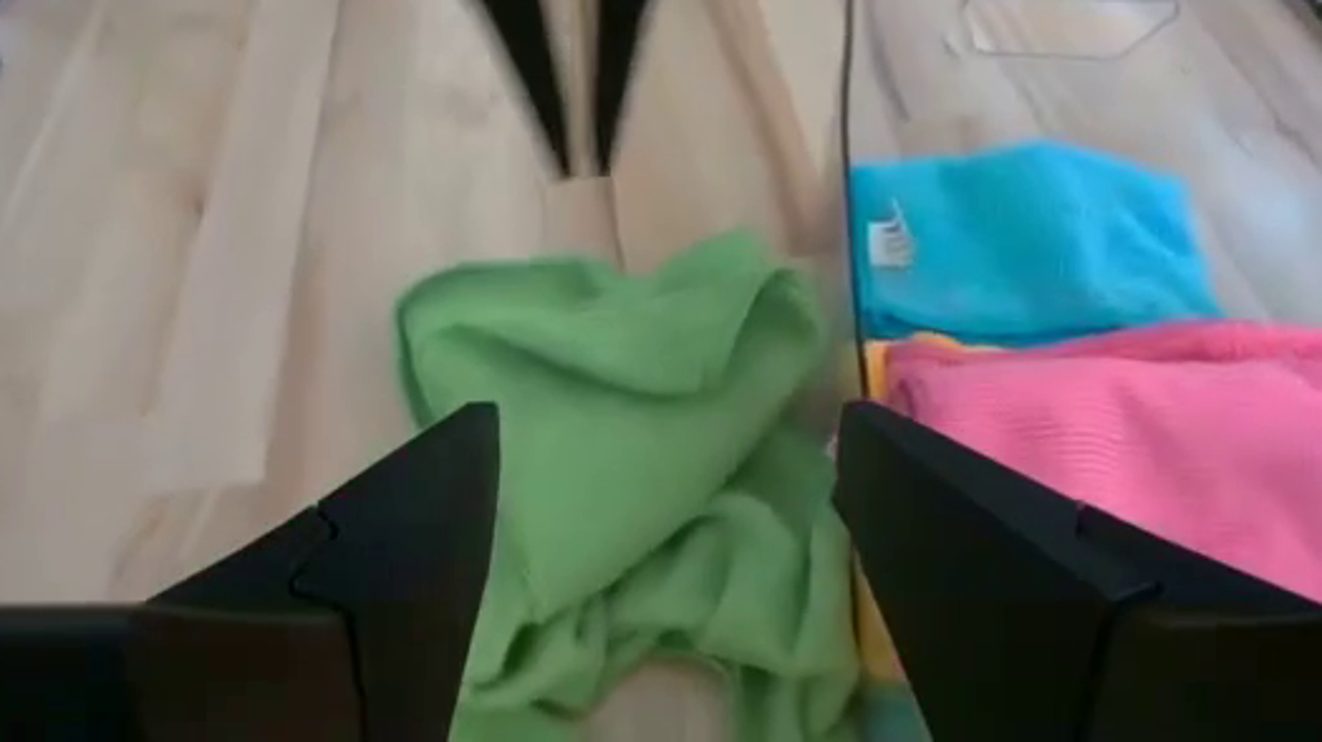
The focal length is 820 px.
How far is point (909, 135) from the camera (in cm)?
38.7
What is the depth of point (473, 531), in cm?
8.9
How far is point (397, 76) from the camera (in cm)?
41.9
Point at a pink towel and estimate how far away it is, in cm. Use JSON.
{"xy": [1219, 427], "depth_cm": 18.1}
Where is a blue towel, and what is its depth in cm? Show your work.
Position in the image: (1050, 258)
Edge pixels: (856, 268), (1188, 221)
Apparent span = √((1188 − 856)² + (268 − 221)²) = 335 px
True span ≈ 12.6 cm
Distance = focal length × true span / apparent span = 820 × 12.6 / 335 = 30.8 cm
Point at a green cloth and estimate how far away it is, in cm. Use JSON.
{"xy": [669, 543], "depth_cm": 25.4}
